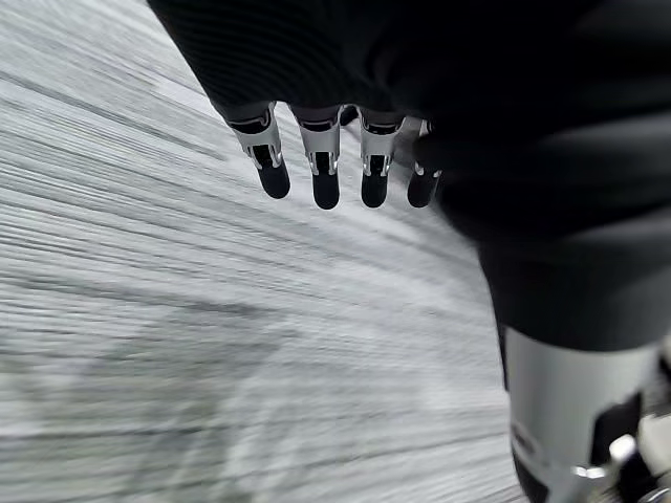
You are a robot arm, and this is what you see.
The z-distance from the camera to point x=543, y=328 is 7 centimeters.
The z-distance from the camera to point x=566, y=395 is 7 centimeters.
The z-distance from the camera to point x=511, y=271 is 7 centimeters.
